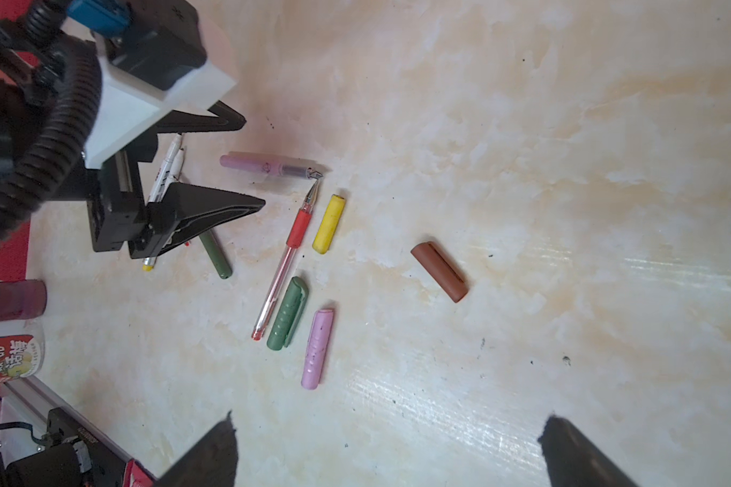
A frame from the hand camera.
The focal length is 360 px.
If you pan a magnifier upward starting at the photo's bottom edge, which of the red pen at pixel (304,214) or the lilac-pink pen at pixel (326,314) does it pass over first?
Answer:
the lilac-pink pen
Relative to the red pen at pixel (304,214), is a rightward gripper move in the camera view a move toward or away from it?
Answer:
away from
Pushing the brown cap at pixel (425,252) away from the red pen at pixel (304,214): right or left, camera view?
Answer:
right
